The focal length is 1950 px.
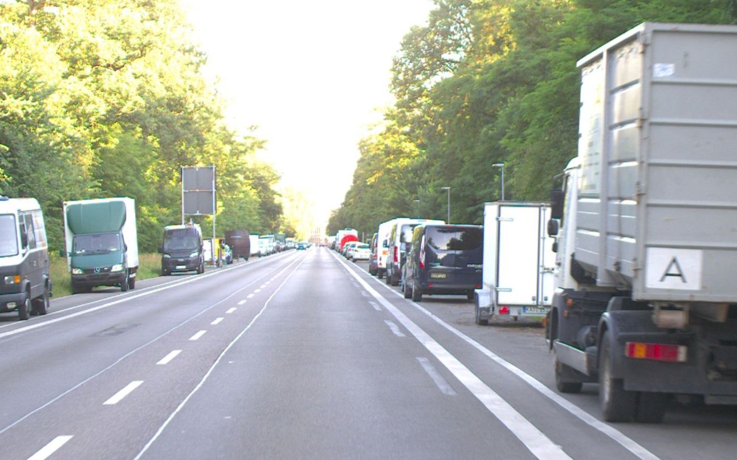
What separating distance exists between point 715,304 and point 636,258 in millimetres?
1521

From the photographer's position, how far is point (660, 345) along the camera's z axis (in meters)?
15.9

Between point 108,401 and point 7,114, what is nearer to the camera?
point 108,401

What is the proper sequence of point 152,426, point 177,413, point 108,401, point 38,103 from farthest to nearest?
point 38,103 > point 108,401 > point 177,413 > point 152,426

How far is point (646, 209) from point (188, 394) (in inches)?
250

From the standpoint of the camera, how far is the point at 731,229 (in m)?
14.5

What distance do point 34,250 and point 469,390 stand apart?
23146mm

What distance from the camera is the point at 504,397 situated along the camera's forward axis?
19.5 meters

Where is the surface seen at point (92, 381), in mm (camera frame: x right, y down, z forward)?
(-3092, 1691, 21795)

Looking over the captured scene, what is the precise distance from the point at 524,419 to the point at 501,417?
21 cm

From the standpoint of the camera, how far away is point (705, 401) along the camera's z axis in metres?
15.9

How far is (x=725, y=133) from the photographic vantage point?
1447 cm

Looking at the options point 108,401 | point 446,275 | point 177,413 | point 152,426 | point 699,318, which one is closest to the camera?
point 699,318

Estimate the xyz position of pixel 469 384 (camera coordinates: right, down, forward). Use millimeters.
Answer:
(1091, 1661, 21085)

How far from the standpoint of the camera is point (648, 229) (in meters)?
14.9

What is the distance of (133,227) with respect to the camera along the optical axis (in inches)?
2669

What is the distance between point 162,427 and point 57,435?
97cm

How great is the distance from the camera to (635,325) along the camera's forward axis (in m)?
16.3

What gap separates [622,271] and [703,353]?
972mm

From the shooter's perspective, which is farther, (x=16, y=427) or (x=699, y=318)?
(x=16, y=427)

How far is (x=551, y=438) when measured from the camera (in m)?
15.5

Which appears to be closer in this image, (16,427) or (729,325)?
(729,325)

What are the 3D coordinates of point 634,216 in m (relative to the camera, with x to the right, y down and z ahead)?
(2.14, -0.11, 15.77)
